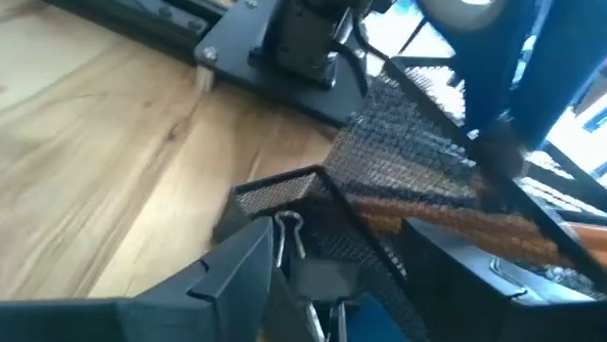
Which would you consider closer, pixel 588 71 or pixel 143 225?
pixel 588 71

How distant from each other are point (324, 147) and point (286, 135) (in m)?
0.031

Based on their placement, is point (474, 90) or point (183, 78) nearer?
point (474, 90)

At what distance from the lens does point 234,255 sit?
7.5 cm

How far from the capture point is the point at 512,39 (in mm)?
77

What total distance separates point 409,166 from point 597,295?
0.225 ft

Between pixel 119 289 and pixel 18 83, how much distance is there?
0.420ft

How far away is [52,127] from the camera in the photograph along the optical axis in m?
0.167

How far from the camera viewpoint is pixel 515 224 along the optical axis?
104 millimetres

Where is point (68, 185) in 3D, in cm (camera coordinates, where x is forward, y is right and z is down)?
(15.1, -10.7, 0.7)

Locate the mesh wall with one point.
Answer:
(282, 194)

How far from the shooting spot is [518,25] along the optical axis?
0.246ft

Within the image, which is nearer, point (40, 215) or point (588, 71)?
point (588, 71)

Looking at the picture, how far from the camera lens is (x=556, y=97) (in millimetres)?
82

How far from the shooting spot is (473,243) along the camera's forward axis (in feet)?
0.379

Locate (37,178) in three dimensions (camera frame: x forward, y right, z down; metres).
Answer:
(0.148, -0.118, 0.003)

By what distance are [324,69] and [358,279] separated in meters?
0.158

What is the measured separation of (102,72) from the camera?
20.6 centimetres

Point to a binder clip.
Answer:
(302, 264)
